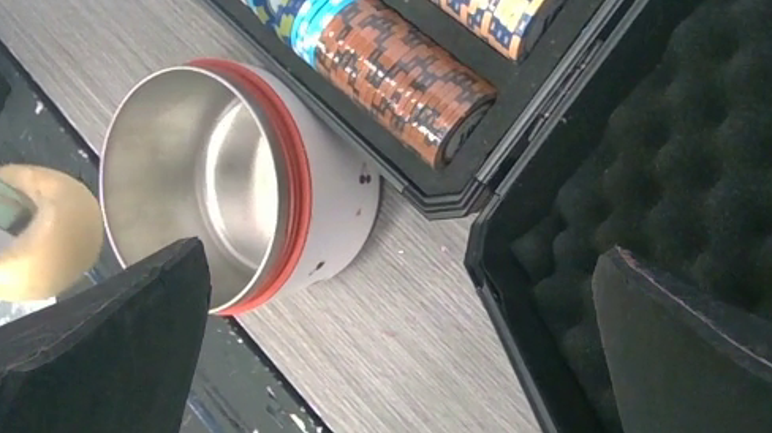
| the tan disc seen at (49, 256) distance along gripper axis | 5 centimeters. |
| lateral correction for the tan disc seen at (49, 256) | Left: 13 centimeters. |
